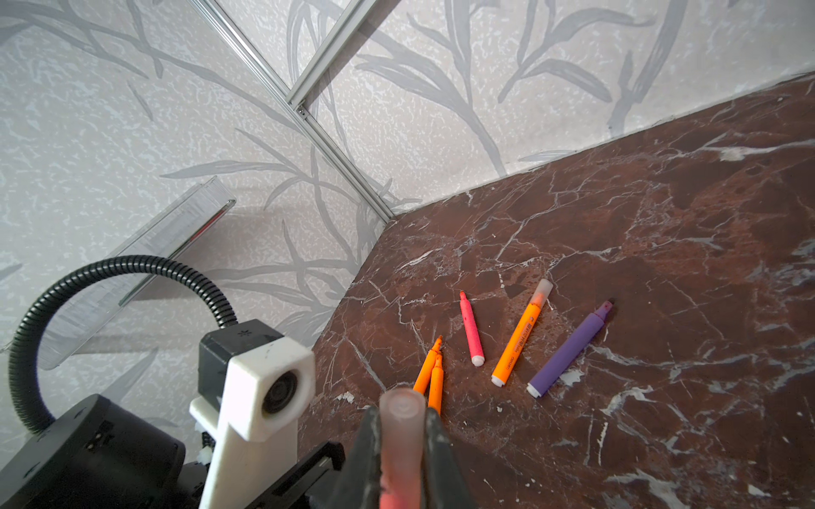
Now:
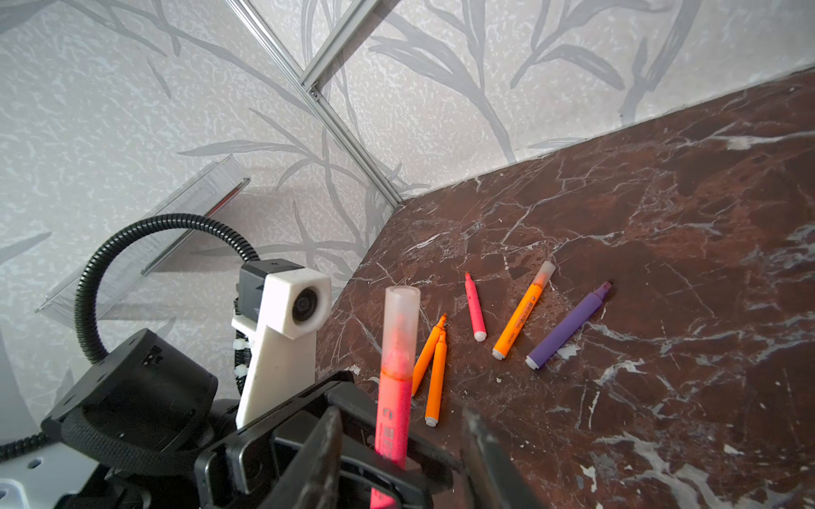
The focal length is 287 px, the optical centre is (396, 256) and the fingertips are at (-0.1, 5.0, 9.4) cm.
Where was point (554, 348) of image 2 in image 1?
[556, 374]
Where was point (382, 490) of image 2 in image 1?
out of view
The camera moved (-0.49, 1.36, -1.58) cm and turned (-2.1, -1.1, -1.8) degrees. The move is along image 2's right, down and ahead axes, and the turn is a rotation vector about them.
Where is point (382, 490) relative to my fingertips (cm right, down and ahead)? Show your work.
Match in image 1: out of view, so can't triangulate
Depth by eye ≈ 12.2 cm
Right of the camera ≈ -0.6 cm
Down from the camera ≈ 9.3 cm
From the fingertips = (right, down, depth) - fingertips = (-0.6, 9.3, 12.2) - (-0.1, 5.0, 9.4) = (-0.5, 4.3, 2.8) cm
Would the fingertips close on that exact spot? no
